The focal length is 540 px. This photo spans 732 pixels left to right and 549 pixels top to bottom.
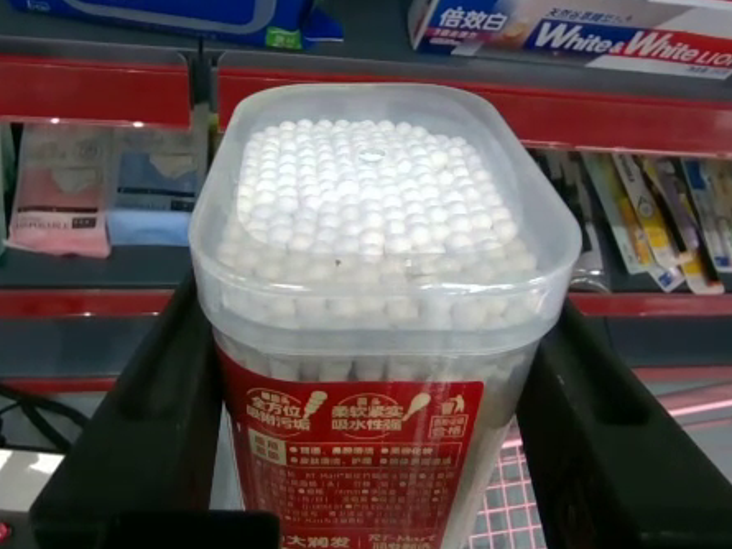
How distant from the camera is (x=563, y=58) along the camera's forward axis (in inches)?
14.20

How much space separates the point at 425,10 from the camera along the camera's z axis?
32.1 cm

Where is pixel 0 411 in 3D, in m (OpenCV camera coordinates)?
(-0.710, 0.267, 0.978)

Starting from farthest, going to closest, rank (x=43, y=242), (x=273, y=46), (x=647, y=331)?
(x=647, y=331) → (x=43, y=242) → (x=273, y=46)

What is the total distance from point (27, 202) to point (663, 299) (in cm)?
89.6

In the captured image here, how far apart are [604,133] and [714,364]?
1056 millimetres

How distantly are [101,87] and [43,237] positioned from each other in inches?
16.57

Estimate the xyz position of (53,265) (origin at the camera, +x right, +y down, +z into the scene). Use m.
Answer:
(-0.394, -0.011, 0.644)

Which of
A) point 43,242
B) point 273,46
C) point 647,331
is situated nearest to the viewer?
point 273,46

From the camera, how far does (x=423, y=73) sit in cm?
34.1

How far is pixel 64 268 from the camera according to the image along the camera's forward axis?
64.8 centimetres

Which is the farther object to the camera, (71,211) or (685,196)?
(685,196)

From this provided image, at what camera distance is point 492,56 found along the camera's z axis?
1.152 feet

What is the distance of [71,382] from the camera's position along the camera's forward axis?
100.2cm

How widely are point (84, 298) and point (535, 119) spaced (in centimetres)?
56.7

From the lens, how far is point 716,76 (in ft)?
1.306

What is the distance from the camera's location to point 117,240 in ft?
2.180

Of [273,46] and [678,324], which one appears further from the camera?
[678,324]

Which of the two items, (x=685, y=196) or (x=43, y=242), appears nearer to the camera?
(x=43, y=242)

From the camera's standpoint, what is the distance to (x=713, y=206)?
0.912 m

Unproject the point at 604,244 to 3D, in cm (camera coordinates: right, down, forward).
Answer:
(34.2, -4.3, 82.6)

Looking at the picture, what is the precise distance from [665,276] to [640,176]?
0.514 ft

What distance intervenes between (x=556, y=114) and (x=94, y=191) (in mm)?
550
